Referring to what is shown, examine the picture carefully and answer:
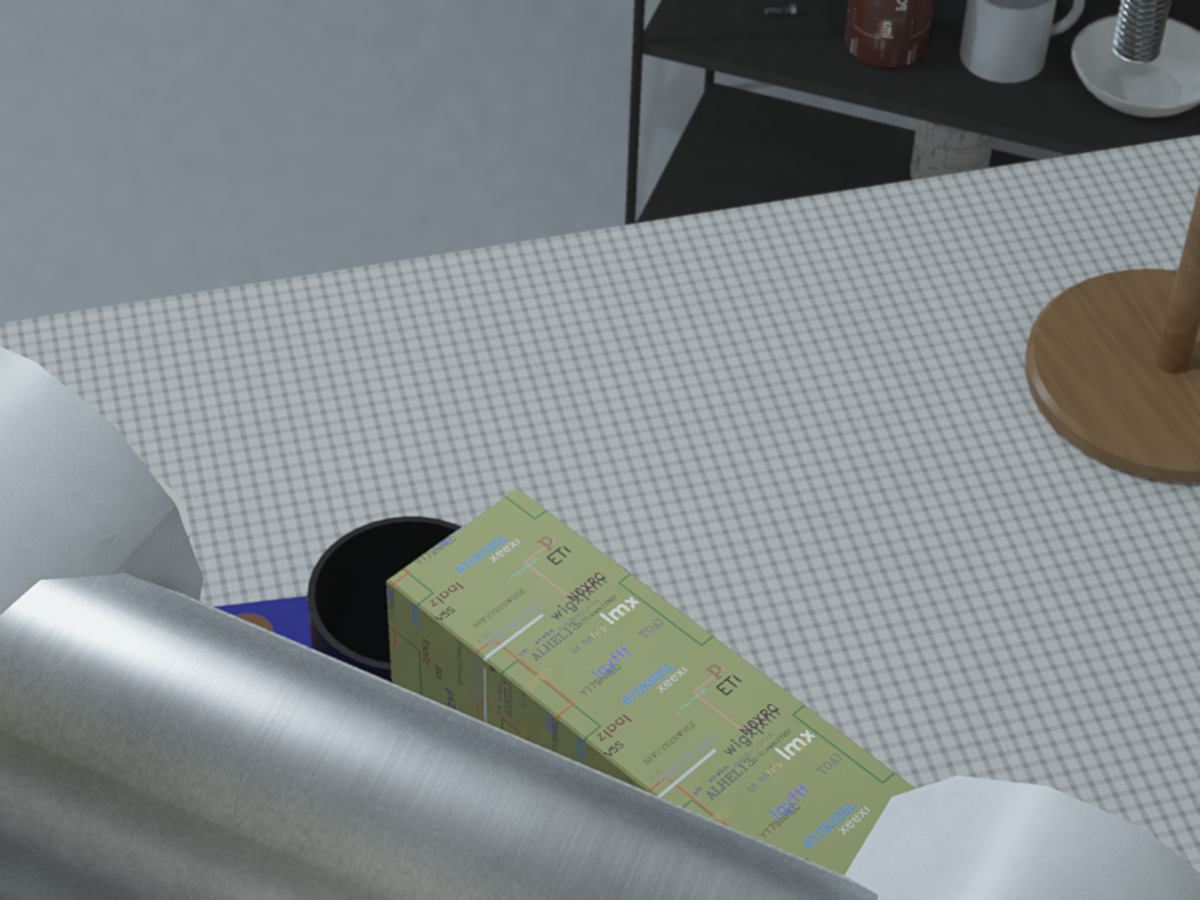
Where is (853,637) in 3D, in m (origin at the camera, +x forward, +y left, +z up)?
(1.212, -0.117, -0.087)

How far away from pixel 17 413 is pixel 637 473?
2.241 feet

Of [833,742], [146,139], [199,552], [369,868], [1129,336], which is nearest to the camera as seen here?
[369,868]

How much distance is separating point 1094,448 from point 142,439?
1.536 ft

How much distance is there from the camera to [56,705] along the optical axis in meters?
0.587

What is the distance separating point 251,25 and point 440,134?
0.918 ft

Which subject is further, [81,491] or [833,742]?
[833,742]

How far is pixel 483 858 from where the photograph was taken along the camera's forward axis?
0.581 m

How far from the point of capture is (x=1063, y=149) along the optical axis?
7.785 ft

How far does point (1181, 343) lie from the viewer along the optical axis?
1.301 meters

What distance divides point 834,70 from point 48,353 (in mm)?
1247

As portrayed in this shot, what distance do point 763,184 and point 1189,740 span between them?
1.568 m

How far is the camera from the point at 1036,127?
2380mm

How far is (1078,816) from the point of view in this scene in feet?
1.983

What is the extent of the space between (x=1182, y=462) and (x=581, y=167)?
59.32 inches

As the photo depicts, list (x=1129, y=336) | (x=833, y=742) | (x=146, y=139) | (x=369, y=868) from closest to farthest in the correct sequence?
(x=369, y=868)
(x=833, y=742)
(x=1129, y=336)
(x=146, y=139)

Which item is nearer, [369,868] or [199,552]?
[369,868]

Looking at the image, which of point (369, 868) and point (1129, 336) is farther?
point (1129, 336)

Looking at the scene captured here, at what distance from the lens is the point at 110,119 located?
2755 millimetres

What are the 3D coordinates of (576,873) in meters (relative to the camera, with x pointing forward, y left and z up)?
(0.582, 0.005, -0.094)

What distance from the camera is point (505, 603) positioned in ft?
2.725

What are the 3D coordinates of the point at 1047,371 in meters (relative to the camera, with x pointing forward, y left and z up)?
(1.316, -0.225, 0.039)

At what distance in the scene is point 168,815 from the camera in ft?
1.910
